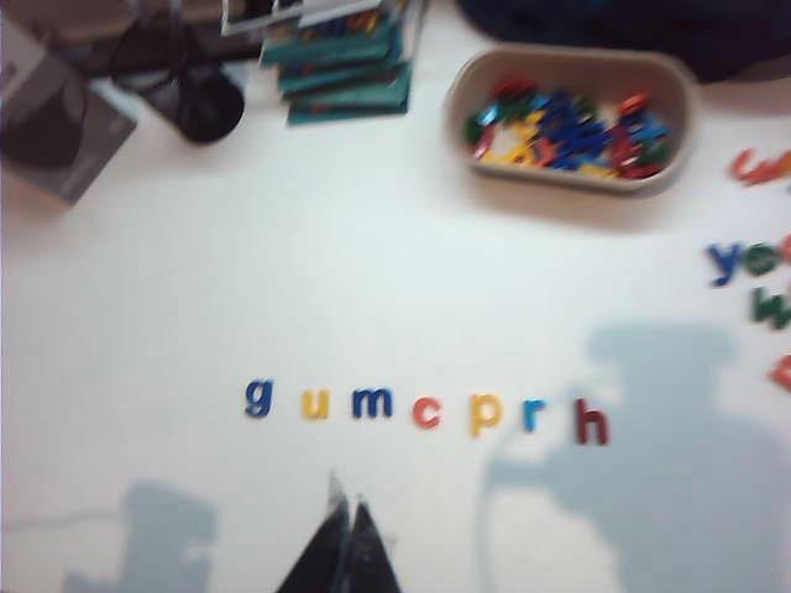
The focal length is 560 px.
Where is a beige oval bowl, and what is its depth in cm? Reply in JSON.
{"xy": [608, 74], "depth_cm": 46.0}
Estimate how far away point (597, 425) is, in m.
0.41
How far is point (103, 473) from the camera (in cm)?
52.0
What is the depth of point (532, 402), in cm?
42.9
